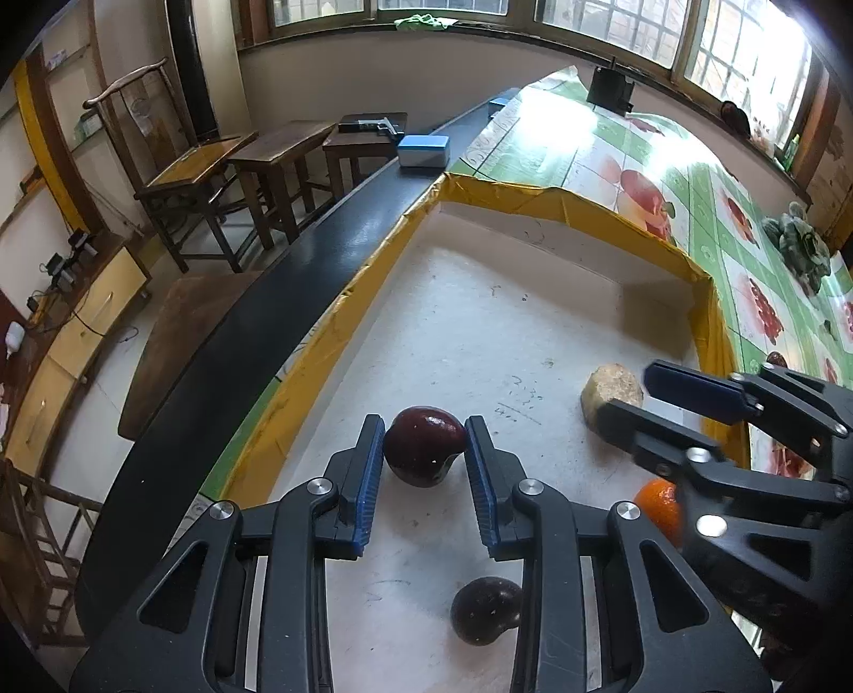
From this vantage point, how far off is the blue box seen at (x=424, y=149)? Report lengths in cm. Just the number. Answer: 23.3
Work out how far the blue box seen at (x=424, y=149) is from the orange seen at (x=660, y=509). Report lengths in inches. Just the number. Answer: 11.0
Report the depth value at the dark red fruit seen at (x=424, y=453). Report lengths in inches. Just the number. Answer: 4.1
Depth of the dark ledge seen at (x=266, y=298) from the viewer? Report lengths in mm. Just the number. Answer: 173
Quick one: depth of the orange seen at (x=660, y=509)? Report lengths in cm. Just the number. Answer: 9.1
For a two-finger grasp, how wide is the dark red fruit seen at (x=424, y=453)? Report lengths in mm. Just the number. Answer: 26
